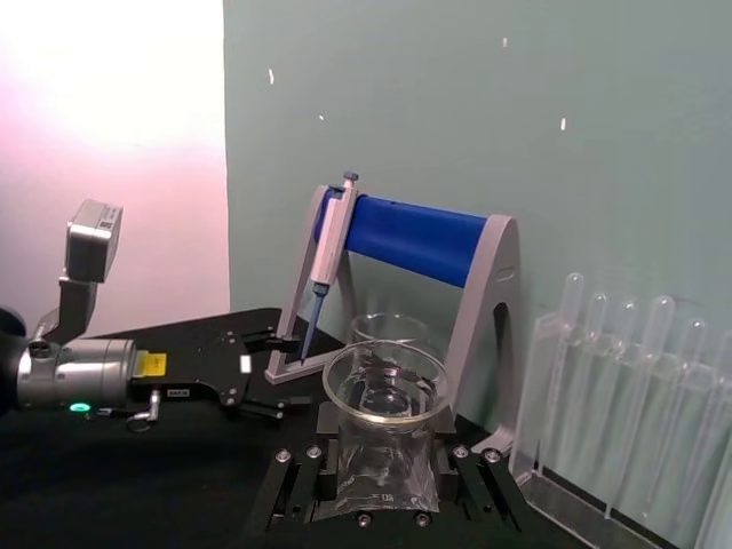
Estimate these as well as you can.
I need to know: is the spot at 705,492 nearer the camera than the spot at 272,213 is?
Yes.
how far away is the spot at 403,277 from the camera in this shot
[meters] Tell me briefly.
Somewhere near 0.639 m.
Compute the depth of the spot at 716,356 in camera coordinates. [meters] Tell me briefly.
It's roughly 0.319 m from the lens.
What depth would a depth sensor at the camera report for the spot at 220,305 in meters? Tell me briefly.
It's 1.105 m away.
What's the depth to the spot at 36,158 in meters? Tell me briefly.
I'd say 0.821 m.
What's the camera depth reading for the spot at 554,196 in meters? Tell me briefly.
0.447 m from the camera.
